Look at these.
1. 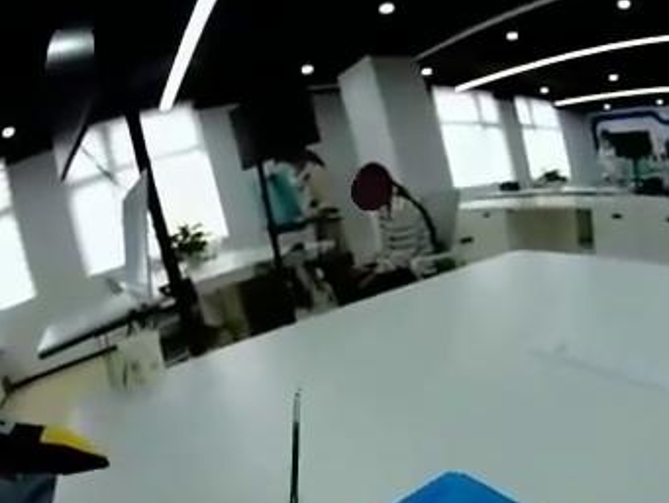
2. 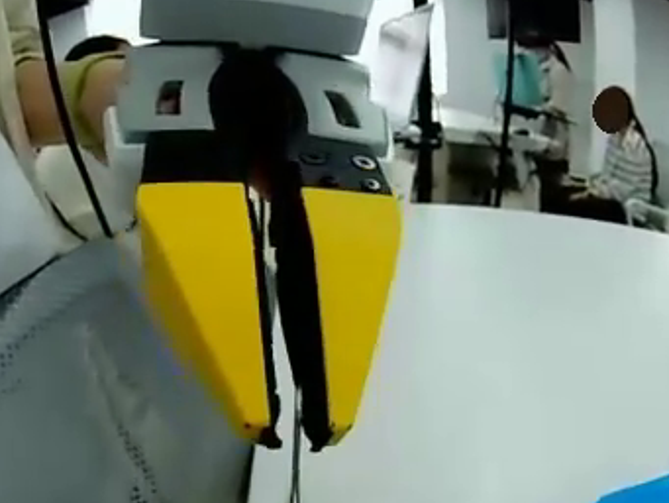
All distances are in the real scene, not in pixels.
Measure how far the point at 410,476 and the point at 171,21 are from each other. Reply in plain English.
Going straight from the point at 410,476 to the point at 171,21 covers 0.25 m.
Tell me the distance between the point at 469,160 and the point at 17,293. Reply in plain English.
As the crow flies, the point at 469,160 to the point at 17,293 is 2.62 m.
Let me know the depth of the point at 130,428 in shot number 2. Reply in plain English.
The photo places the point at 130,428 in shot number 2 at a depth of 0.18 m.
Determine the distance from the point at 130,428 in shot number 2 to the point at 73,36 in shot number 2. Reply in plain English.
A string stretched from the point at 130,428 in shot number 2 to the point at 73,36 in shot number 2 would measure 4.85 m.
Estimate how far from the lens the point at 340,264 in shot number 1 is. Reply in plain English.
The distance from the camera to the point at 340,264 in shot number 1 is 2.71 m.
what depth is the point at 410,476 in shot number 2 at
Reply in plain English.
The point at 410,476 in shot number 2 is at a depth of 0.22 m.
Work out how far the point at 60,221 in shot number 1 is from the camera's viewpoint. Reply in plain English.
Looking through the camera, the point at 60,221 in shot number 1 is about 3.63 m away.
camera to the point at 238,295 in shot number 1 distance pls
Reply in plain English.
The point at 238,295 in shot number 1 lies at roughly 2.78 m from the camera.
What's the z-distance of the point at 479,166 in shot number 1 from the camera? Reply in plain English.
From where the picture was taken, the point at 479,166 in shot number 1 is about 5.60 m away.
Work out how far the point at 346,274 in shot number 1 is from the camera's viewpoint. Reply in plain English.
The point at 346,274 in shot number 1 appears at a camera distance of 2.67 m.
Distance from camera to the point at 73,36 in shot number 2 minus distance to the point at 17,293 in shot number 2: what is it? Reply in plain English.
How much farther the point at 73,36 in shot number 2 is than the point at 17,293 in shot number 2 from the camera: 3.24 m.
